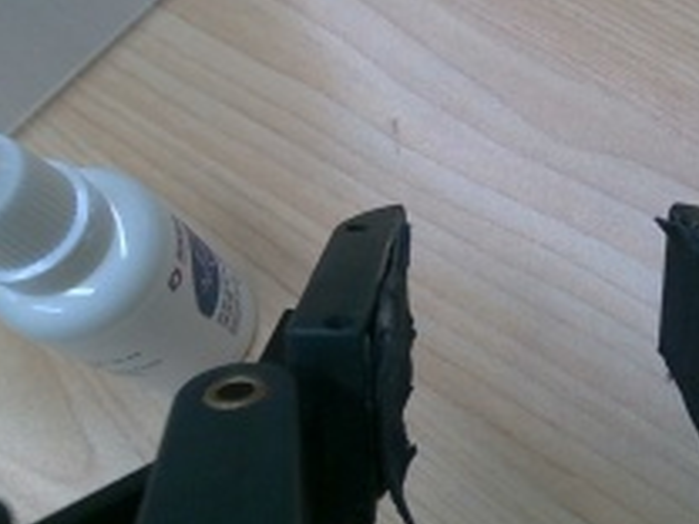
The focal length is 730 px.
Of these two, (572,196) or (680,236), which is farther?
(572,196)

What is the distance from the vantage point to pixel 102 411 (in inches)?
6.73

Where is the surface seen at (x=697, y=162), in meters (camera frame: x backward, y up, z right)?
(-0.161, 0.023, 0.082)

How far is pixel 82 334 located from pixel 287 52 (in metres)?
0.100

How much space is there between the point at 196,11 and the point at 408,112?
70 millimetres

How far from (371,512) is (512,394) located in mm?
79

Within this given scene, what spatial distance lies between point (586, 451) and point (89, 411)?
106 millimetres

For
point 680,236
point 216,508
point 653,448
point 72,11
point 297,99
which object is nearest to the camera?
point 216,508

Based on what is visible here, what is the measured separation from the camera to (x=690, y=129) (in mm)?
164

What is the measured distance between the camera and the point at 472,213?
168mm

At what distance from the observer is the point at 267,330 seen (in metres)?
0.169

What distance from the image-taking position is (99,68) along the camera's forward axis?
0.677ft

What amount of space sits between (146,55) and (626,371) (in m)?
0.148

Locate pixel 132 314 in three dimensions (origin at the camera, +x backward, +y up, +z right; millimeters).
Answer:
(-127, -8, -34)

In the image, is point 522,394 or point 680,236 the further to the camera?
point 522,394

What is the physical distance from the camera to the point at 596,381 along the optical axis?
0.149 meters

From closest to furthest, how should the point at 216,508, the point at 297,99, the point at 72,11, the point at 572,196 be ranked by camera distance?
the point at 216,508 < the point at 572,196 < the point at 297,99 < the point at 72,11

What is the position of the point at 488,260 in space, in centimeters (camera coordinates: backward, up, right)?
(-16.3, 0.0, 3.2)

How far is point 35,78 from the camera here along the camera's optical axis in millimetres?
208

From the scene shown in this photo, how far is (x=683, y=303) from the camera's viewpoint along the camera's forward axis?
0.293ft

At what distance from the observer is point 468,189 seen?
17.1cm

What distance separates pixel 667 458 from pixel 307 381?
97 millimetres
